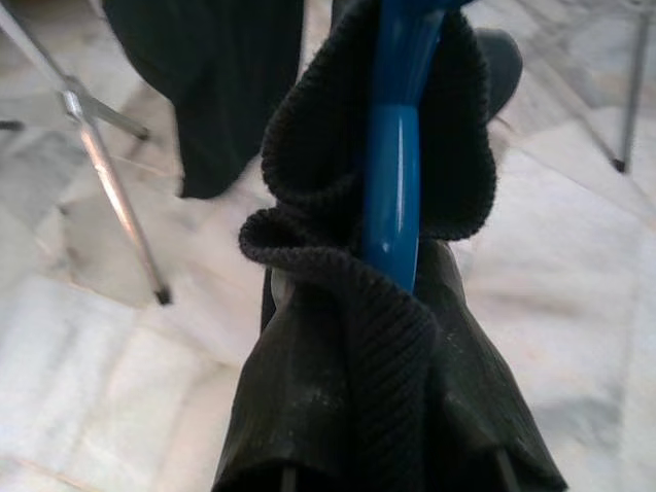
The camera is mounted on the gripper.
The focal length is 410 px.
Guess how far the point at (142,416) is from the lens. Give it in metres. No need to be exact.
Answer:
about 0.68 m
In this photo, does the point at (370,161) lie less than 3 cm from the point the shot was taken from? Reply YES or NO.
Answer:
NO
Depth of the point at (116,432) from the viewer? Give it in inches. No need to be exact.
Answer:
about 26 in
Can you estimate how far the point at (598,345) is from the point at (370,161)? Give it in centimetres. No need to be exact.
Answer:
about 87 cm
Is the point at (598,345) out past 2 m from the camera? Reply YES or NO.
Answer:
NO
